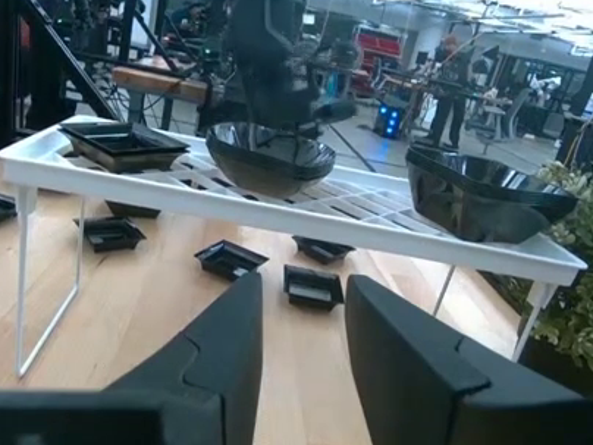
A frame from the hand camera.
Relative to the camera, is the surface at (435,295) nearer than the surface at (590,345)? True or false?

False

Between the surface at (190,295) and the surface at (449,207), which is further from where the shot was taken?

The surface at (190,295), by depth.

Would you say the surface at (53,82) or the surface at (256,300) is farther from the camera?

I'd go with the surface at (53,82).

Camera distance of the surface at (495,301) in cm?

About 59.6 cm.

What is the distance between the surface at (256,300) and the surface at (495,301), measured point to point in cm?

About 56.9 cm apart.

